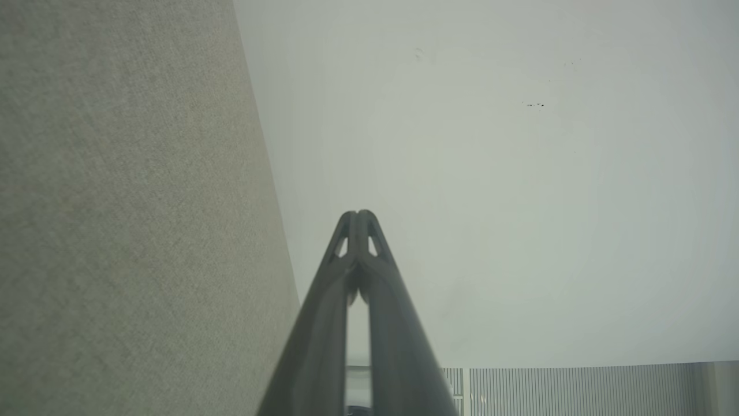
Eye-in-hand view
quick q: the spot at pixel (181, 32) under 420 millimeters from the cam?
yes
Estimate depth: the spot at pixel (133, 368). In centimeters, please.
Its depth is about 15.9 centimeters.
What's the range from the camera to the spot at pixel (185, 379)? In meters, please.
0.203 meters from the camera.
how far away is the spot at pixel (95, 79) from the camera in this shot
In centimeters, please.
I'd estimate 13.2 centimeters.
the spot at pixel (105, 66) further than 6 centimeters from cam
yes
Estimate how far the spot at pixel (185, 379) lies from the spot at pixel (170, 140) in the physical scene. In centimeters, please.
My estimate is 17.5 centimeters.
